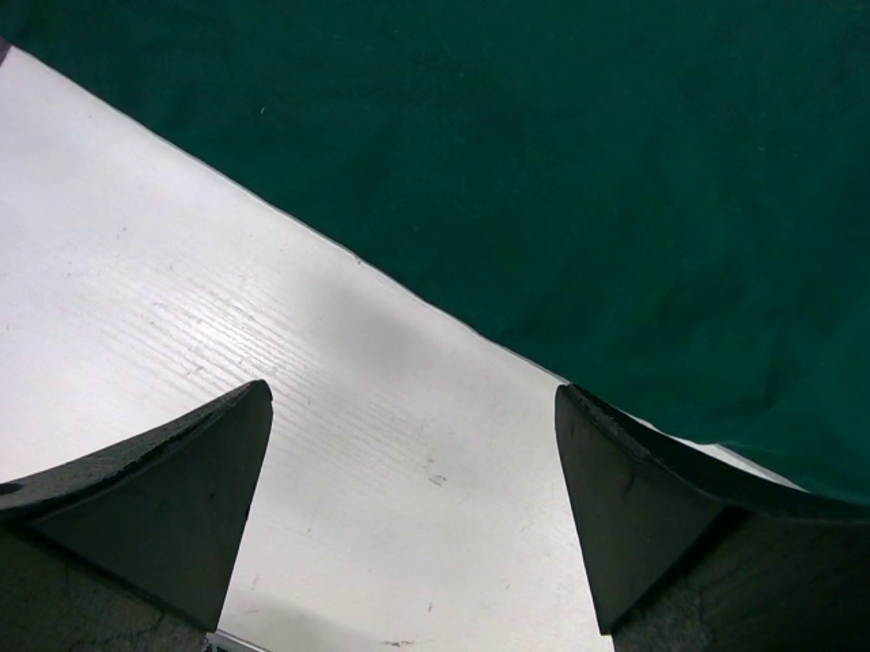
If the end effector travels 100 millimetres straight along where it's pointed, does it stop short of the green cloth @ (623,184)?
Yes

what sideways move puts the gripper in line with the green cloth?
Right by 101 millimetres

